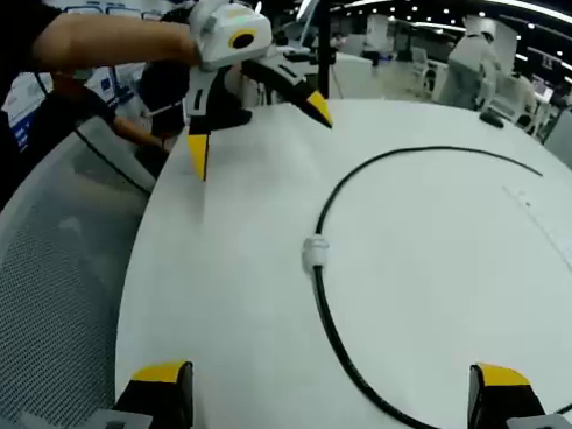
Q1. Report the depth value at pixel (x=411, y=303). (Unit: inches) Tell me briefly.
A1. The camera sees pixel (x=411, y=303) at a depth of 7.3 inches.

Q2. Which is further into the scene, pixel (x=371, y=324) or pixel (x=426, y=161)? Tell me briefly.
A2. From the camera's viewpoint, the farther of pixel (x=371, y=324) and pixel (x=426, y=161) is pixel (x=426, y=161).

Q3. Depth of pixel (x=270, y=77) from the viewer (inches)? Tell me briefly.
A3. Relative to the camera, pixel (x=270, y=77) sits at a depth of 10.4 inches.

Q4. is pixel (x=179, y=257) closer than 6 inches to the camera
Reply YES or NO.
A4. NO

